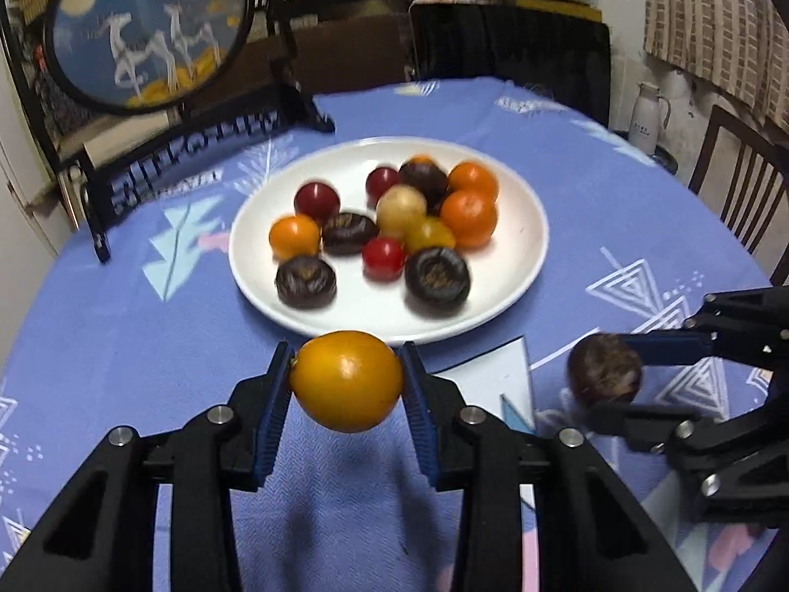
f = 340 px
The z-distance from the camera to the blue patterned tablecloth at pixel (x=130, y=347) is 239 mm.
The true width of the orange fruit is 37 mm.
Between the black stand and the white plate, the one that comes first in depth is the white plate.
